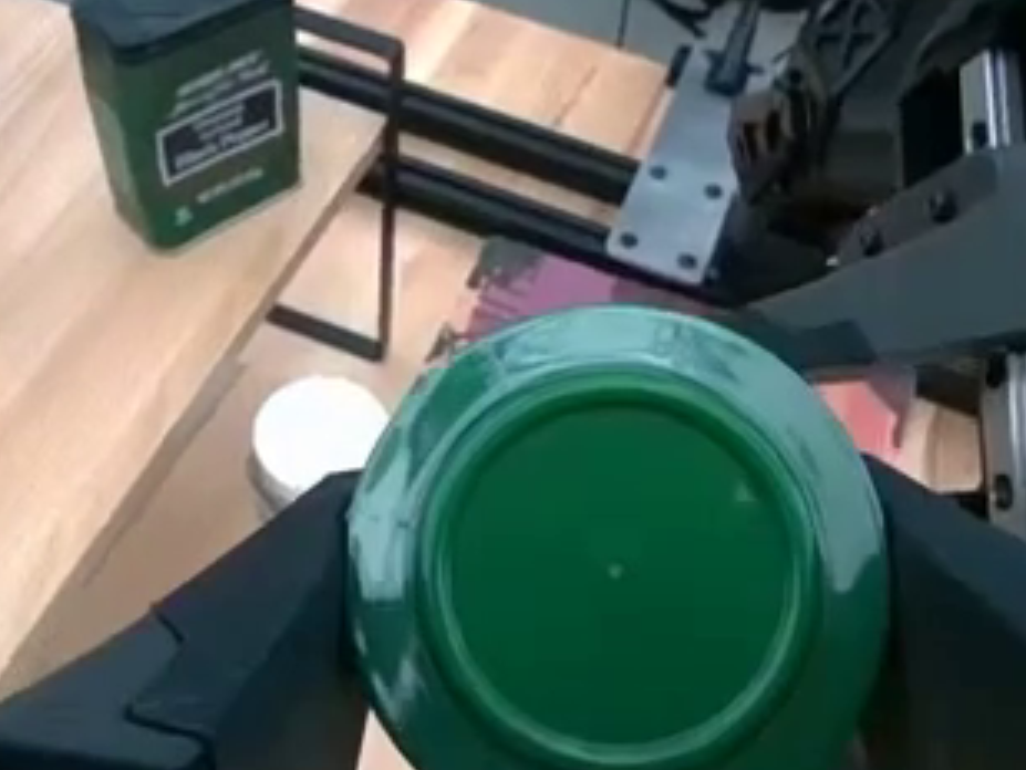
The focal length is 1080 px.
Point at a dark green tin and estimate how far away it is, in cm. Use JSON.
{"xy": [184, 28], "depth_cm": 29.0}
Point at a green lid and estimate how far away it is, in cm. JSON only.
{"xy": [619, 572], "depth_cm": 8.5}
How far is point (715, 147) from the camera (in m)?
0.586
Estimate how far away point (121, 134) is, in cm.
30.5
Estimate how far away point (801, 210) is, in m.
0.484
